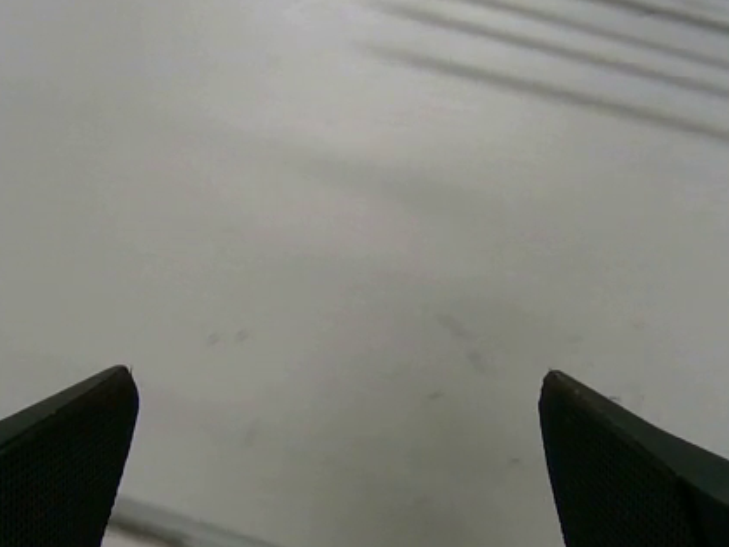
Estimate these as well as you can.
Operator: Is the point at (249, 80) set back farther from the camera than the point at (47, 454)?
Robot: yes
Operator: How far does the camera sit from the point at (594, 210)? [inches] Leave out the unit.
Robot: 12.3
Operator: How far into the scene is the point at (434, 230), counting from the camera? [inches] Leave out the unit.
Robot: 12.6
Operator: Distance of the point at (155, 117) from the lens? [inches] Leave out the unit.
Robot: 12.9
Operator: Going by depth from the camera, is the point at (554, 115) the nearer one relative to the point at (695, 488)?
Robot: no
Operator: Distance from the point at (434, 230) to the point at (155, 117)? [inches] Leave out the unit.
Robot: 5.7
